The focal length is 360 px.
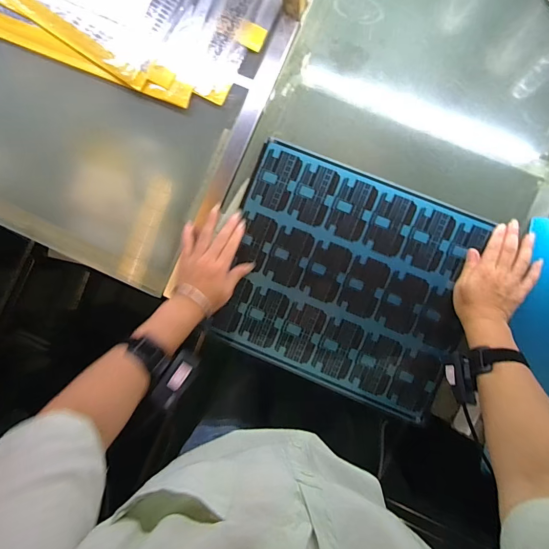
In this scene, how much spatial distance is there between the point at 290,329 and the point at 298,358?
4.8 cm

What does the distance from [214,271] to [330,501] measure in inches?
13.16

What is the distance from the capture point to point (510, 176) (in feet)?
1.817

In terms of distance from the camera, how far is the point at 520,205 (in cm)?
54.9

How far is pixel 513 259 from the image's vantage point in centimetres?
51.7

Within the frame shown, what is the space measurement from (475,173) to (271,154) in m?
0.324

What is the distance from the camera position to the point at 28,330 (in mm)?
1187

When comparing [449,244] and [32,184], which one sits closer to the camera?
[449,244]

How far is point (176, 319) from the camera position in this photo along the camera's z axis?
0.487 meters

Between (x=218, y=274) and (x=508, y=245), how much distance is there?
430 mm

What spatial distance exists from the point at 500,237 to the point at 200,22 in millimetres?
569

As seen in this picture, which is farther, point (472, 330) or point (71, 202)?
point (71, 202)

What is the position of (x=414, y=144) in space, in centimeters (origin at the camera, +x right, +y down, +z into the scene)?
(21.9, -20.3, 55.6)

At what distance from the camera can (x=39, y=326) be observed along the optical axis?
121.6 cm

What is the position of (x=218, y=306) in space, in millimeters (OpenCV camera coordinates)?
(-84, 49, 532)

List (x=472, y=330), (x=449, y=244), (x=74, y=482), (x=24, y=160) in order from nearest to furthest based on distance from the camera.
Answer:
(x=74, y=482) → (x=472, y=330) → (x=449, y=244) → (x=24, y=160)

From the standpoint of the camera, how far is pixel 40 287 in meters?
1.189

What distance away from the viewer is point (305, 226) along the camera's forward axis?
22.29 inches

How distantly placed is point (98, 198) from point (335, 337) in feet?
1.579

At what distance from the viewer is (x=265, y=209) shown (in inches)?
22.41

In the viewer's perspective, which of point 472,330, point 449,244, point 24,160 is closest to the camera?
point 472,330

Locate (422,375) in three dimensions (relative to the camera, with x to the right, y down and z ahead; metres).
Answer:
(0.233, 0.159, 0.559)

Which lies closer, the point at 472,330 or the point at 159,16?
the point at 472,330
